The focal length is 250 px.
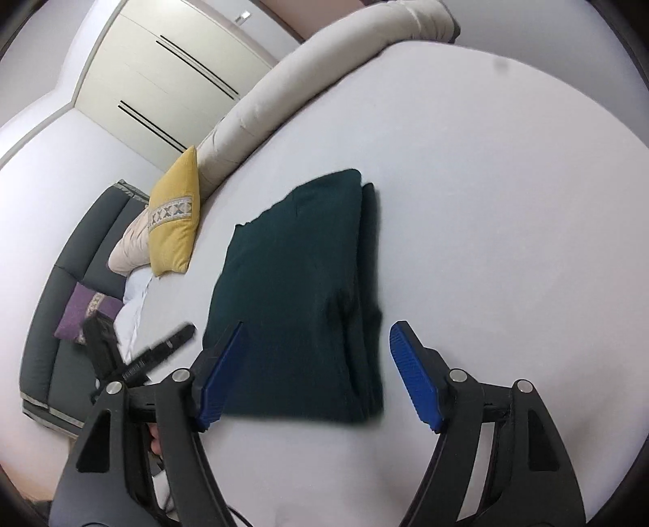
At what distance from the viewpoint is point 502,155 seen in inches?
5.78

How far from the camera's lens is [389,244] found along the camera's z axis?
0.202 meters

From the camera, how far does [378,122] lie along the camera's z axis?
0.302m

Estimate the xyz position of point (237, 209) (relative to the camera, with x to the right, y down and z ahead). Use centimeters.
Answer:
(-18.3, -11.8, 54.9)

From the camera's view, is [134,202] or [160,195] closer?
[160,195]

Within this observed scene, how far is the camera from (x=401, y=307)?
0.169 meters

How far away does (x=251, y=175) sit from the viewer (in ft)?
1.954

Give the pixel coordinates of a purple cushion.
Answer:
(85, 312)

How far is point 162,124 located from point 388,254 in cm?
263.5

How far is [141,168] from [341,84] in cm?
254.0

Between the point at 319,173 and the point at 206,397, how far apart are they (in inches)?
13.35

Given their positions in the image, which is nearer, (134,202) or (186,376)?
(186,376)

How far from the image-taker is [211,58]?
1.445 meters

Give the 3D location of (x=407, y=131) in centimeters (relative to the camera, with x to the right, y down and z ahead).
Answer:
(10.4, -14.8, 24.7)

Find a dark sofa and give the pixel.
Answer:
[73, 251]

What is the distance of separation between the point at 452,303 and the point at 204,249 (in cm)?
60.2

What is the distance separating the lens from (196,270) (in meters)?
0.582

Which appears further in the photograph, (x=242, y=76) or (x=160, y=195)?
(x=242, y=76)

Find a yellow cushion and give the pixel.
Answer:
(175, 227)

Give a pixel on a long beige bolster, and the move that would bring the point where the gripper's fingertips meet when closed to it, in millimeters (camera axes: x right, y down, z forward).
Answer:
(284, 93), offset (-94, -515, 468)

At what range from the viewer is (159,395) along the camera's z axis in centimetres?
5.7
